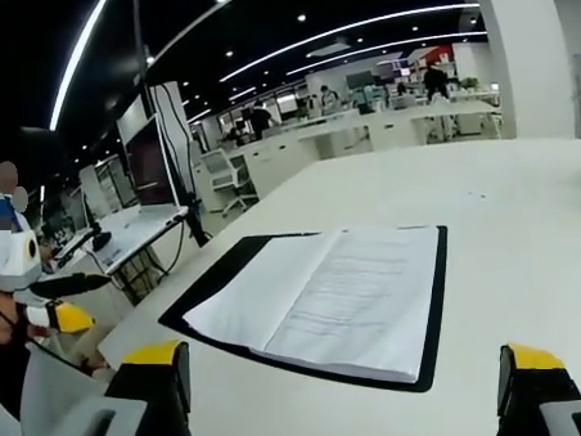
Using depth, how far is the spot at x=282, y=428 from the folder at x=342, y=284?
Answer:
8.6in
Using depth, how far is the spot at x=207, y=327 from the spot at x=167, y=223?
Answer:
12.0in
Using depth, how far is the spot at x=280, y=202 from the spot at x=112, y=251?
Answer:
21.1in
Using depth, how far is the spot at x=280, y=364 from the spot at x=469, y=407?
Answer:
8.5in
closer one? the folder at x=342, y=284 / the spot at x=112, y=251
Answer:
the folder at x=342, y=284
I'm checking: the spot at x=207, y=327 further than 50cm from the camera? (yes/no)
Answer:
no
